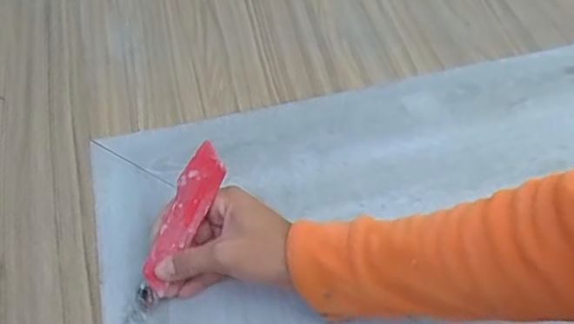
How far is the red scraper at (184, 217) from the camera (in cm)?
47.1
